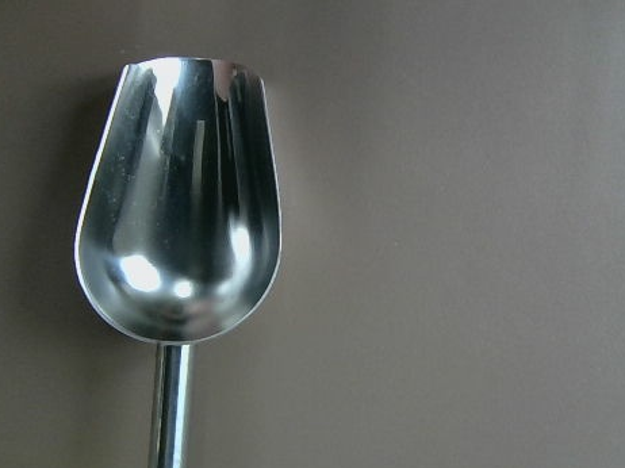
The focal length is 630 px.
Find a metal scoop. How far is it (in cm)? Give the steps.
Pixel: (177, 195)
Edge pixels: (76, 272), (246, 317)
Apparent size = √((246 − 76)² + (317 − 272)²) = 176 px
True size ≈ 8.2 cm
Depth = focal length × true size ÷ apparent size = 630 × 8.2 ÷ 176 = 29.4 cm
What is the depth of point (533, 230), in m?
0.350
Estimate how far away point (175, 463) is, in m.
0.296
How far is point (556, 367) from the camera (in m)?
0.357
